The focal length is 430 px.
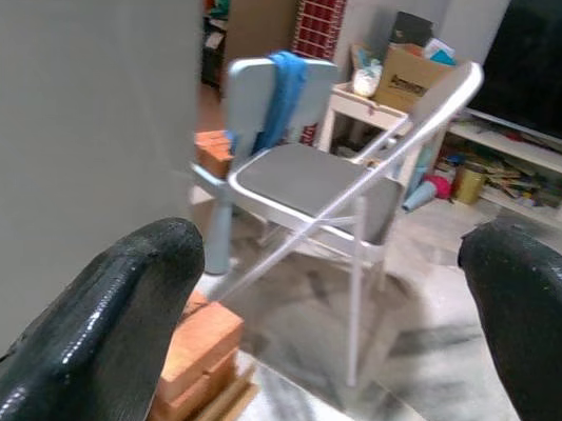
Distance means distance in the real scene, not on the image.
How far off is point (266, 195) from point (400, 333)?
2.005 feet

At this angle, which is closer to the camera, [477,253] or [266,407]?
[477,253]

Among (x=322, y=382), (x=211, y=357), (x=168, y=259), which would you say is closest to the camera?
(x=168, y=259)

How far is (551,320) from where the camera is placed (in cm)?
6.9

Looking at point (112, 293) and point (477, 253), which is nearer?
point (112, 293)

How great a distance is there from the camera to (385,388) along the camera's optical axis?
1044 mm

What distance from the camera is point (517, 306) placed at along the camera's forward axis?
0.078 m

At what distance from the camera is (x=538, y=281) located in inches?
2.78

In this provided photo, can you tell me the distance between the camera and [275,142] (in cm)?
115.5

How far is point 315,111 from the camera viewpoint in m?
1.232

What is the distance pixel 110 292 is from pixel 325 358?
1101 millimetres

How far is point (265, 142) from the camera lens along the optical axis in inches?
44.97

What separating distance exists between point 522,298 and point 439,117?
0.738 metres

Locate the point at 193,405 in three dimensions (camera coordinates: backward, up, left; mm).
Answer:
(-850, -392, 174)

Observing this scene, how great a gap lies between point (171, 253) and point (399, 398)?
1.091 meters

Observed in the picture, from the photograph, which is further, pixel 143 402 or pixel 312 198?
pixel 312 198

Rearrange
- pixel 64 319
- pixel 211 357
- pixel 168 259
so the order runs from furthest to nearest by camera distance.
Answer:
pixel 211 357
pixel 168 259
pixel 64 319

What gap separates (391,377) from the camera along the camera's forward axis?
42.47 inches

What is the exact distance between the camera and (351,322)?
0.943 meters

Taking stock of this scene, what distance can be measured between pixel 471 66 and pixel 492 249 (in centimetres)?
85.3

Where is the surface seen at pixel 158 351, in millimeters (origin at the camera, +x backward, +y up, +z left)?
(-91, -30, 26)

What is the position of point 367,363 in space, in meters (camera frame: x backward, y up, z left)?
(-1.103, -0.403, -0.228)
